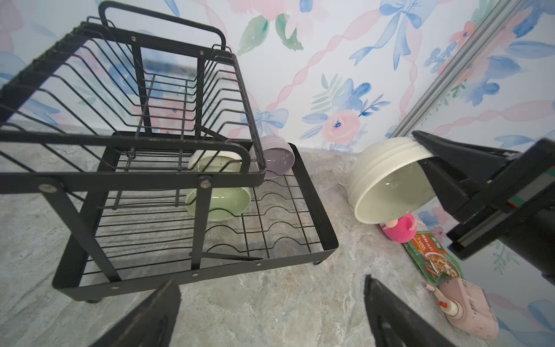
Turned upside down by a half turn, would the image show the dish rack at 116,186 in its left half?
no

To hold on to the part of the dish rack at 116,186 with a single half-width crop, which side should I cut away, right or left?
right

